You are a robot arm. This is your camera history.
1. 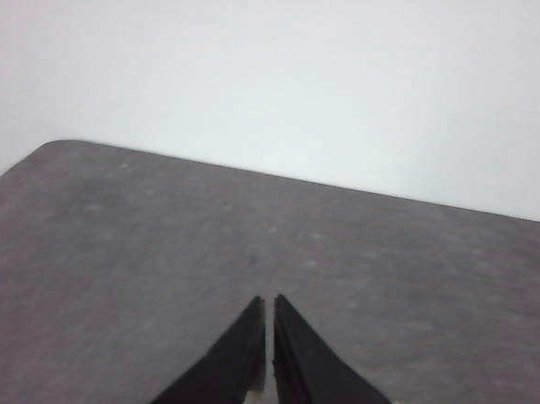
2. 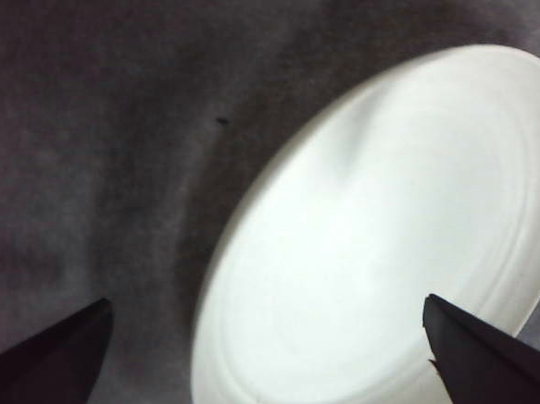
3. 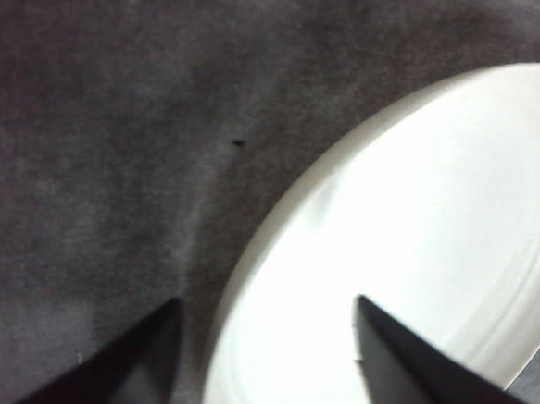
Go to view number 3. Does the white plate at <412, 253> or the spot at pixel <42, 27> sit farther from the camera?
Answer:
white plate at <412, 253>
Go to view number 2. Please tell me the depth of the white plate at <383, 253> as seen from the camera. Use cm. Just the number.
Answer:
19.2
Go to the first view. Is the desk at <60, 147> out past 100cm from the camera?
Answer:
Nope.
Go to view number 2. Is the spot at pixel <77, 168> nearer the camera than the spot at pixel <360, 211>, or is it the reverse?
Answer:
spot at pixel <77, 168>
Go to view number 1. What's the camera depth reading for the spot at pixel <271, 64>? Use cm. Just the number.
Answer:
67.9
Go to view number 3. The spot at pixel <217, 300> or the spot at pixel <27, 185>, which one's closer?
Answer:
spot at pixel <27, 185>
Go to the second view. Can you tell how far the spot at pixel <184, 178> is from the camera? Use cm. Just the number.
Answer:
13.5
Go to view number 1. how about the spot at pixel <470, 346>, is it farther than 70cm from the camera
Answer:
Nope.
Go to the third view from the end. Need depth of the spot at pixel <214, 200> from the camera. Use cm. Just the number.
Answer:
63.5
